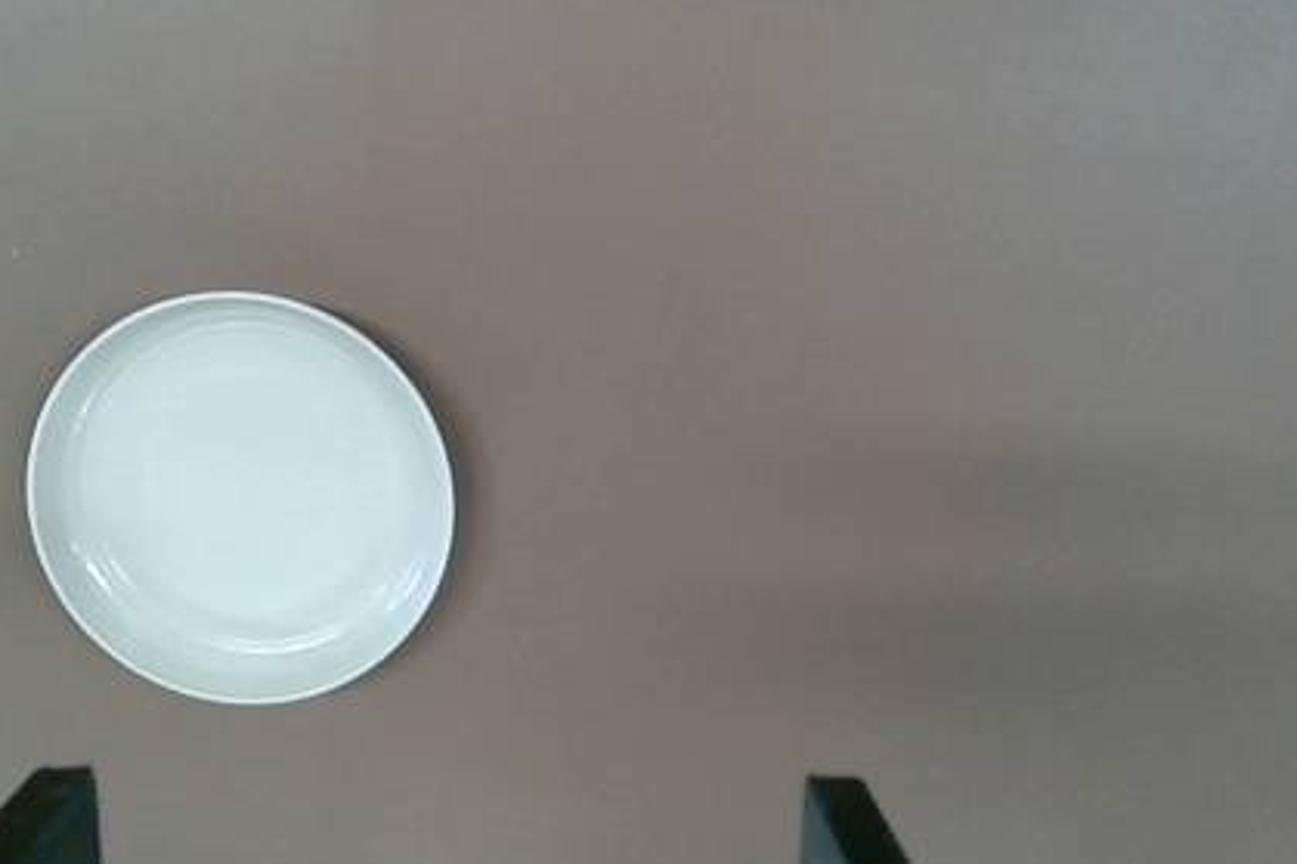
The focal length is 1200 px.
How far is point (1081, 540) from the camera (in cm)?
57.7
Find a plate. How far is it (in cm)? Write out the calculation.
Position in the image: (239, 493)
Opposite edges: (29, 497), (453, 497)
Size in pixels = 453 - 29 = 424 px
Actual size: about 19.8 cm
Depth = focal length * actual size / size in pixels = 1200 * 19.8 / 424 = 56.0 cm
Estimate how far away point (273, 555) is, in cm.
58.2
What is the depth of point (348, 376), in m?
0.56
